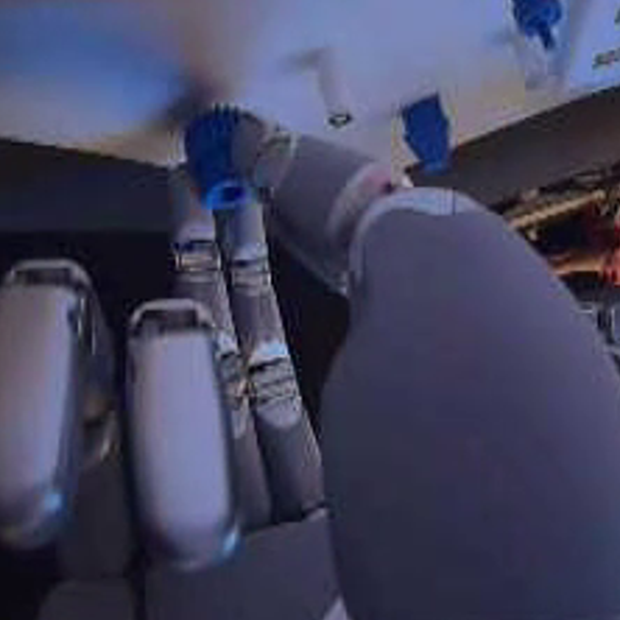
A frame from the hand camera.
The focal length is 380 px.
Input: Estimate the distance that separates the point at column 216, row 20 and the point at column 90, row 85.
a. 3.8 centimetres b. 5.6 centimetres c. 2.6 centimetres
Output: a
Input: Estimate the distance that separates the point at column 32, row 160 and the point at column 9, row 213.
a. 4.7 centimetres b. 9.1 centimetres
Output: a
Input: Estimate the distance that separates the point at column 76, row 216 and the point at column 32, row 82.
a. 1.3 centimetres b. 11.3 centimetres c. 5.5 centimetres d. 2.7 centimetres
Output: b
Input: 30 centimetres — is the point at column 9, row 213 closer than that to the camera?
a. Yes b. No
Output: a
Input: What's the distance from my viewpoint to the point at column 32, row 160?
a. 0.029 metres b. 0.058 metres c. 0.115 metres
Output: c
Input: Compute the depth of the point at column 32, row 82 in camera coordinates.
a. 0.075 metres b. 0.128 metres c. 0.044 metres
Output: a
